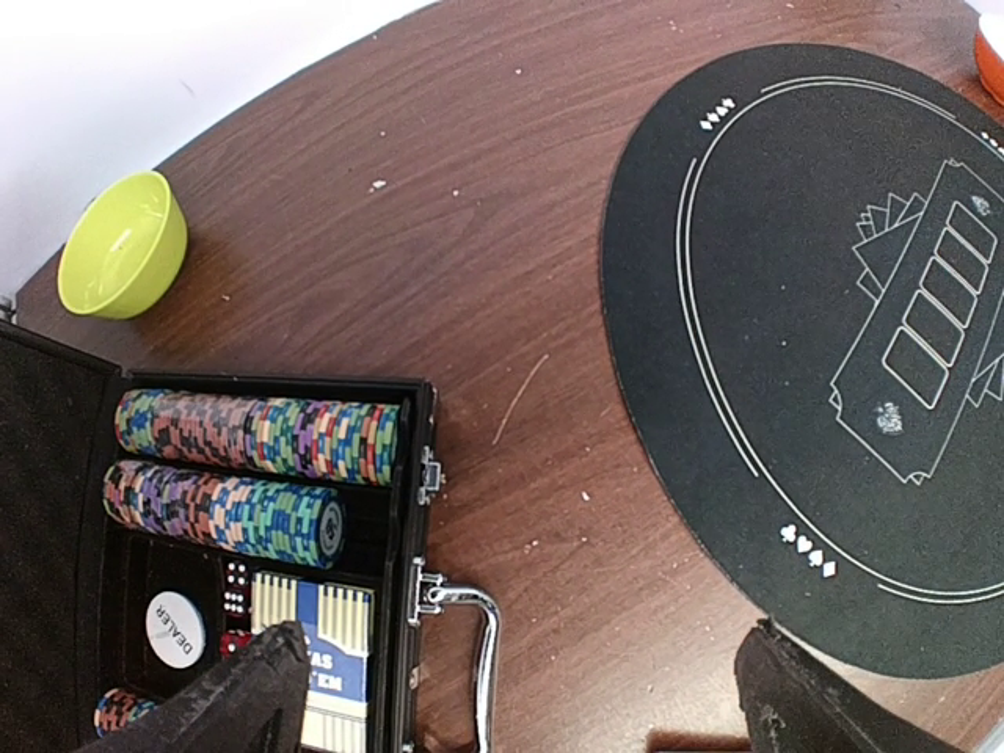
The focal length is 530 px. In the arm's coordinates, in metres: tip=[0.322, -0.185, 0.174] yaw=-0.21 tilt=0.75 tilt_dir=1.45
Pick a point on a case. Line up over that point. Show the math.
Case: pixel (82, 573)
Going straight down, the gripper lands at: (553, 598)
Gap right in the image ~ -0.277 m
Gap up in the image ~ -0.012 m (as if seen from straight overhead; perspective puts the point's pixel above the landing spot)
Image right, in the arm's axes = (cos(yaw), sin(yaw)) = (cos(-0.21), sin(-0.21)) = (0.978, -0.208)
Image up, in the arm's axes = (-sin(yaw), cos(yaw)) = (0.208, 0.978)
Move = gap right * image right + gap up * image up = -0.277 * (0.978, -0.208) + (-0.012) * (0.208, 0.978) = (-0.273, 0.046) m
New position = tip + move = (0.322, -0.185) + (-0.273, 0.046) = (0.049, -0.139) m
Length of the move = sqrt((-0.273)**2 + 0.046**2) = 0.277 m
Lined up before the move (within 0.02 m)? 0.277 >= 0.02, so no
